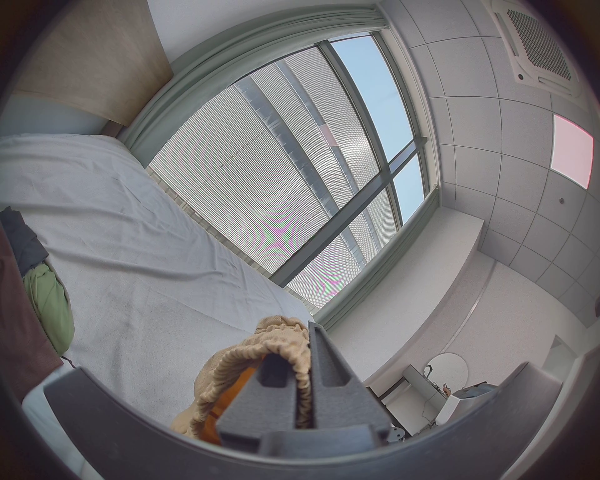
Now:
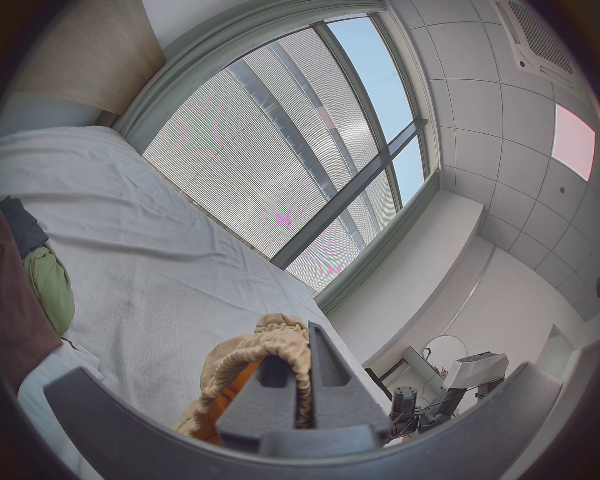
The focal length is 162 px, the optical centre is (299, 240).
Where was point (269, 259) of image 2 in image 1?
[269, 276]
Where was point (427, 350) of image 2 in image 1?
[429, 367]
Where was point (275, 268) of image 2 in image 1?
[274, 286]
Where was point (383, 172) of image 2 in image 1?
[384, 190]
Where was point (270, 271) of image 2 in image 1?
[269, 289]
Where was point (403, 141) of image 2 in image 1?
[403, 160]
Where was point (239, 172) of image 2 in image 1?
[241, 189]
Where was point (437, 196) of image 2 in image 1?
[438, 212]
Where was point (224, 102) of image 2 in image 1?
[229, 118]
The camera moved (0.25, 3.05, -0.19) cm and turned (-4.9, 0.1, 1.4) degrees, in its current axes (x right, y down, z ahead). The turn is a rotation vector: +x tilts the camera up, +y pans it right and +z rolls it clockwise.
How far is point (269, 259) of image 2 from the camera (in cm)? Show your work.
Match in image 1: (269, 276)
Lens distortion: small
Corrected for the turn = (269, 276) rotated by (4.9, -0.1, -1.4) degrees = (270, 262)
Disparity in y = 262 - 259 = 3 px, too small to triangulate
Depth by eye ≈ 151.1 cm
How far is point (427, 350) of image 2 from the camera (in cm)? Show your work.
Match in image 1: (429, 367)
Lens distortion: too large to triangulate
Depth by eye ≈ 156.2 cm
